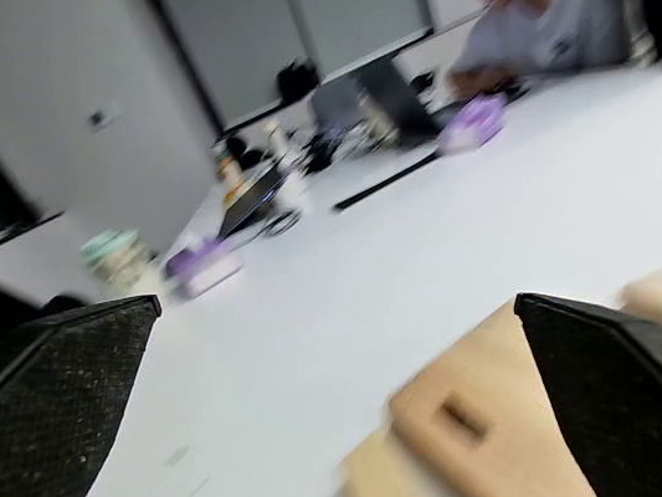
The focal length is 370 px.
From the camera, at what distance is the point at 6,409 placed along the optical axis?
5.2cm

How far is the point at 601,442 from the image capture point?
66 millimetres

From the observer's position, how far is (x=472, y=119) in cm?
74.8

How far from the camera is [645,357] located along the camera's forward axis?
0.059 metres

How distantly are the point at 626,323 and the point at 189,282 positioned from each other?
659mm

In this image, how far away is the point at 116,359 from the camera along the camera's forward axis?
0.255ft

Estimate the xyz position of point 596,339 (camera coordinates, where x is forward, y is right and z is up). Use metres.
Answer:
(0.069, 0.049, -0.017)

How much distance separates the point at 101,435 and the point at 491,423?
192mm

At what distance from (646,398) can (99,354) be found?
3.80 inches

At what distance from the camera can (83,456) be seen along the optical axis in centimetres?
6.6

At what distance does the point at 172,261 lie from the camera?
667mm

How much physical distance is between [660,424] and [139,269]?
2.275 feet

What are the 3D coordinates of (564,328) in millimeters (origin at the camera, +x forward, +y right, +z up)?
(79, 49, -17)

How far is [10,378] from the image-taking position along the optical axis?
0.054 meters

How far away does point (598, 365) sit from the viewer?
0.068 m

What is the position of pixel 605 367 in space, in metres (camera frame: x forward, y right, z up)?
(0.067, 0.049, -0.021)
